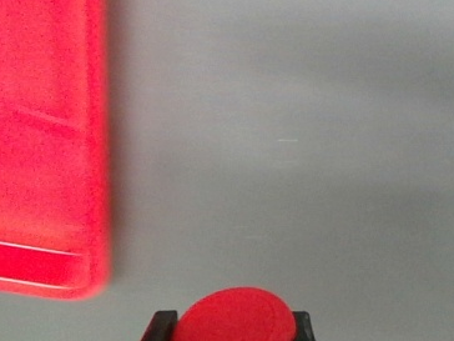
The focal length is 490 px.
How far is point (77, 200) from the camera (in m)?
0.365
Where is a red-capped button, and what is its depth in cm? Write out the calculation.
Position in the image: (232, 339)
Opposite edges: (172, 340), (292, 340)
Size in the image = 292 - 172 = 120 px
Physical size ≈ 3.4 cm
Distance = focal length * physical size / size in the image = 490 * 3.4 / 120 = 13.9 cm
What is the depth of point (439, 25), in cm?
28.9
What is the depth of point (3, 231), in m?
0.387
